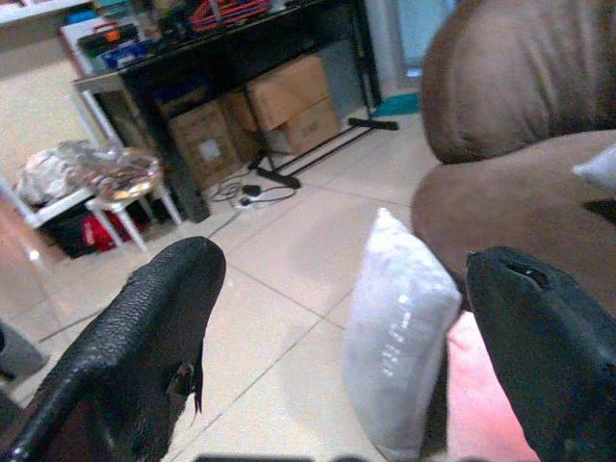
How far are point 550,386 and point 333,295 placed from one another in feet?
3.58

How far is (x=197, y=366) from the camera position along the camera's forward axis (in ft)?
0.27

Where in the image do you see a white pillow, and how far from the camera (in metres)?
[399,337], 0.595 metres

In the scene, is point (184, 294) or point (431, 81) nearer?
point (184, 294)

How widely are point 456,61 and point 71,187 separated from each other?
172.5 cm

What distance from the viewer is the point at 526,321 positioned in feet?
0.24

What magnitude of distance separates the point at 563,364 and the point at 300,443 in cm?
86.0

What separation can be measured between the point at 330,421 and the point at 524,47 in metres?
0.83

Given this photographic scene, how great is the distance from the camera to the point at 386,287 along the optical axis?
2.020ft

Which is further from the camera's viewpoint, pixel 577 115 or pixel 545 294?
pixel 577 115

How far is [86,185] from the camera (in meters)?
1.60

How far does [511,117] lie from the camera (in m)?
0.75

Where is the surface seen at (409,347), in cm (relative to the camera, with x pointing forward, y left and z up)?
(59.2, -14.6, -17.6)

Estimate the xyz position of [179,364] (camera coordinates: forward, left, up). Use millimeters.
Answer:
(73, 25, -25)

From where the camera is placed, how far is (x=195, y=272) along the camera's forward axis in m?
0.08

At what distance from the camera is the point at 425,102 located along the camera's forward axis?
77.0cm

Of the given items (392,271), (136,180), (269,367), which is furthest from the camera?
(136,180)

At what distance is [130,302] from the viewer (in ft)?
0.22

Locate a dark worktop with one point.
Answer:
(242, 39)
